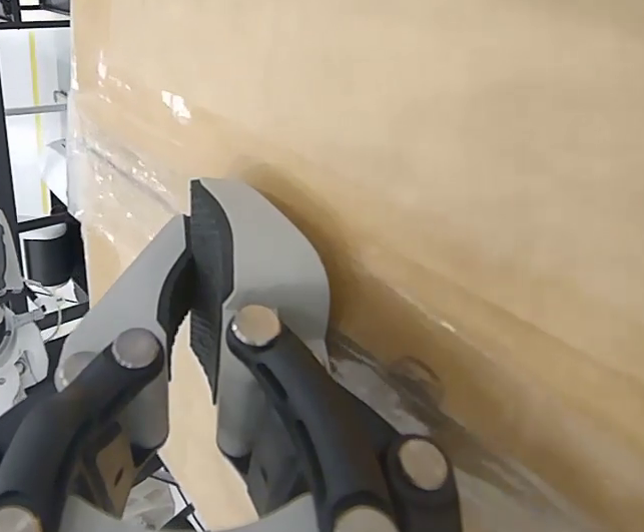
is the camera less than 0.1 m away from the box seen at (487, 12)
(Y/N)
Y.
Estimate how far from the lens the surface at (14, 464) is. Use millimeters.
62 mm.
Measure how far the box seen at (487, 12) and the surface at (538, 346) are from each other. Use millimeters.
49 mm.
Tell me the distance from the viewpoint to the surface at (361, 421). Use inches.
3 in.
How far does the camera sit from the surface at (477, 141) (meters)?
0.08 m.
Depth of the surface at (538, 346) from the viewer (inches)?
3 in.
